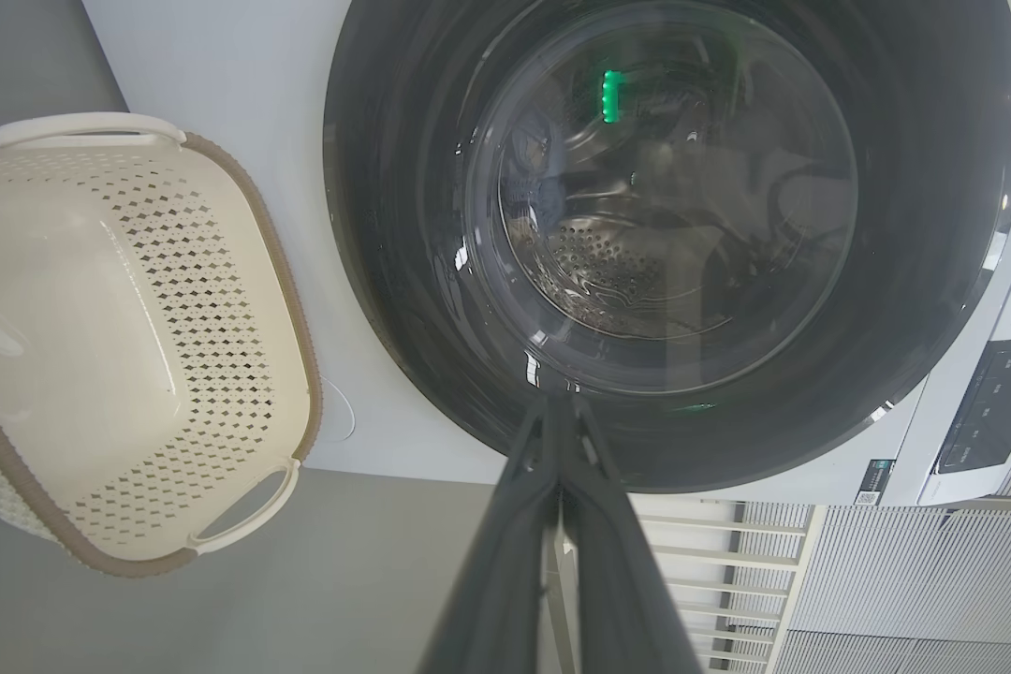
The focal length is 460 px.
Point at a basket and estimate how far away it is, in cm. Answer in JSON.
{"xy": [149, 394], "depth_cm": 41.8}
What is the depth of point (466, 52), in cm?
29.3
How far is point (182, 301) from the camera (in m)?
0.42
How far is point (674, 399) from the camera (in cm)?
39.3
